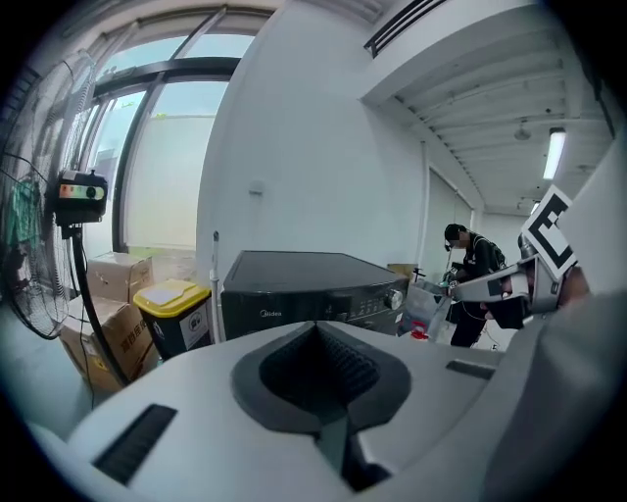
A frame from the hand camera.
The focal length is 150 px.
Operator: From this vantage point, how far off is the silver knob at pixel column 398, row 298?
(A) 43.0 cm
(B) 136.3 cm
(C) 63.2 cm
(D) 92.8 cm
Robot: A
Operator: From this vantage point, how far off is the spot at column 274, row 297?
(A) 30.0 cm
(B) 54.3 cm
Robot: A
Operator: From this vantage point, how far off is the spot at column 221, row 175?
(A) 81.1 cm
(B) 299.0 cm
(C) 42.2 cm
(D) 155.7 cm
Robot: A
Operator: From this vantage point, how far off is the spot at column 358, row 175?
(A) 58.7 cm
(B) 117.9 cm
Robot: B
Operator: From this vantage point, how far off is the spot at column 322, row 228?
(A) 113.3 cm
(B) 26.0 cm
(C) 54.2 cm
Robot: A
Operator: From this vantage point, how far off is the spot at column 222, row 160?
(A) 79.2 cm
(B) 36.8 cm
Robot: A
